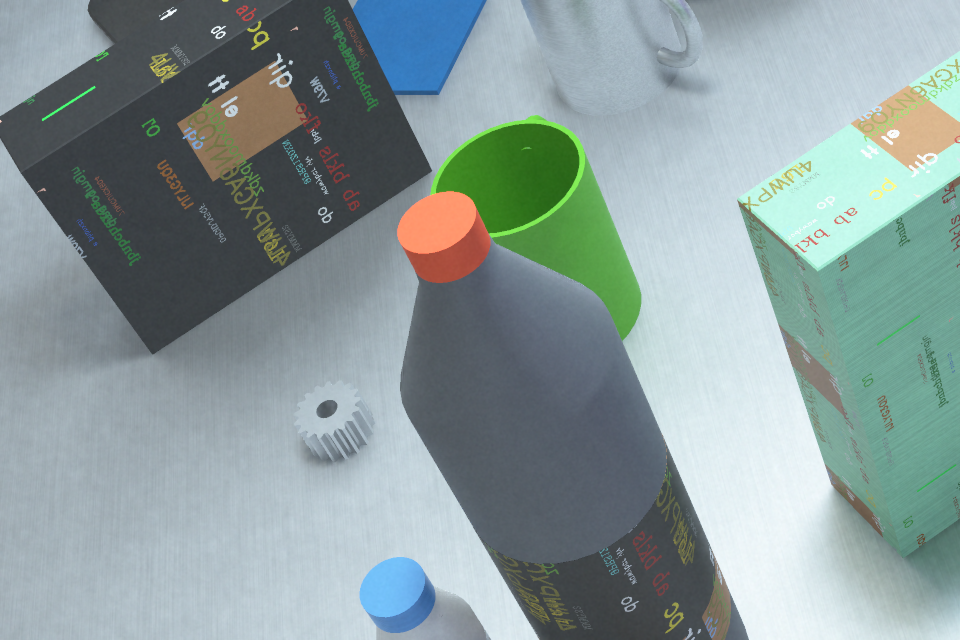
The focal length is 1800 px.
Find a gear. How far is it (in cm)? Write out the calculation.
Position in the image: (334, 421)
Opposite edges: (315, 390), (354, 452)
Apparent size = √((354 - 315)² + (452 - 390)²) = 73 px
Physical size ≈ 4.2 cm
Depth = focal length · physical size / apparent size = 1800 · 4.2 / 73 = 103.6 cm
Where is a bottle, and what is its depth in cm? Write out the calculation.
Position in the image: (551, 441)
Opposite edges: (445, 479), (644, 393)
Apparent size = √((644 - 445)² + (479 - 393)²) = 217 px
Physical size ≈ 8.5 cm
Depth = focal length · physical size / apparent size = 1800 · 8.5 / 217 = 70.5 cm
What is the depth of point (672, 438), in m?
0.947
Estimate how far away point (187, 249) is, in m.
1.094
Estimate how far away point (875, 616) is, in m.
0.839
